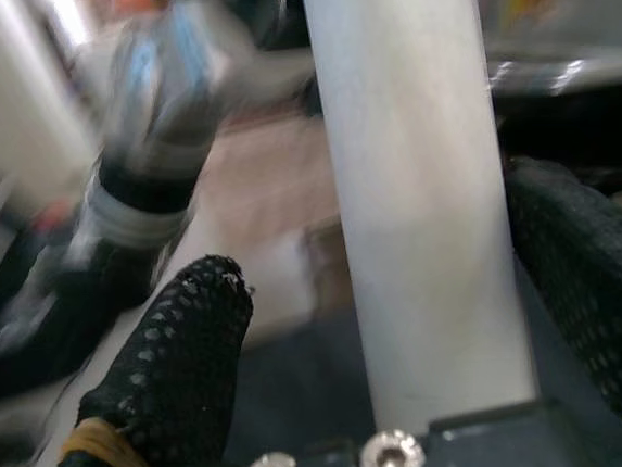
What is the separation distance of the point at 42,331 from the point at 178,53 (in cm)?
18.8

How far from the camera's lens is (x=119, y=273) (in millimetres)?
283

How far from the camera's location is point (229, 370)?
3.24 inches

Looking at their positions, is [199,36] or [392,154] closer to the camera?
[392,154]

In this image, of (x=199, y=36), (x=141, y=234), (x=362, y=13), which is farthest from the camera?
(x=141, y=234)

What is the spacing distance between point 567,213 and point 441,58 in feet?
0.12

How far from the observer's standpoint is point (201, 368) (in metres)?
0.07

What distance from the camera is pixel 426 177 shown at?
0.265ft

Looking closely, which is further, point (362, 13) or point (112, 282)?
point (112, 282)

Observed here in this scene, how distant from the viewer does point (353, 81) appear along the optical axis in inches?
3.32

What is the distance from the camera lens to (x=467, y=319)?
0.08 metres

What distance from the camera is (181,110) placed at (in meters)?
0.21

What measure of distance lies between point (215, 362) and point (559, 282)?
0.196 feet

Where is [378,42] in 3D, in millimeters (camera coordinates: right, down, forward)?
(12, -35, 80)

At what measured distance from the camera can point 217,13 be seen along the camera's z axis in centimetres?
17.4

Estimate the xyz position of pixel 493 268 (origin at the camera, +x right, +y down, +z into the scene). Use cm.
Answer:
(3.5, 0.7, 8.4)

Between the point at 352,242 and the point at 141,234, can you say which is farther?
the point at 141,234

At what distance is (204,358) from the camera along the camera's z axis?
74 mm

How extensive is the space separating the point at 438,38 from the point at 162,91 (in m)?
0.16

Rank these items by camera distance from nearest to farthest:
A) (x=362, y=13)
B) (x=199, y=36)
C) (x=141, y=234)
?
(x=362, y=13)
(x=199, y=36)
(x=141, y=234)

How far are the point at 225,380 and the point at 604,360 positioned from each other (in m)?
0.06

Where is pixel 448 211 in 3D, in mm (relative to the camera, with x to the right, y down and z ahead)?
(26, -4, 81)
